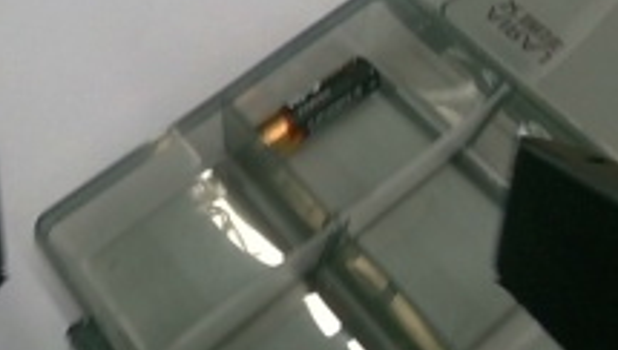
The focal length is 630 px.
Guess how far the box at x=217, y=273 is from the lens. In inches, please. Its depth is about 7.8 in.
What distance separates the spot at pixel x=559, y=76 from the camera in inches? 9.2 in from the camera.
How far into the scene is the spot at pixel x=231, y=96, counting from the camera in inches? It's 7.1 in away.
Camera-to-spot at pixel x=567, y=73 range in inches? The camera is 9.2 in from the spot at pixel x=567, y=73.
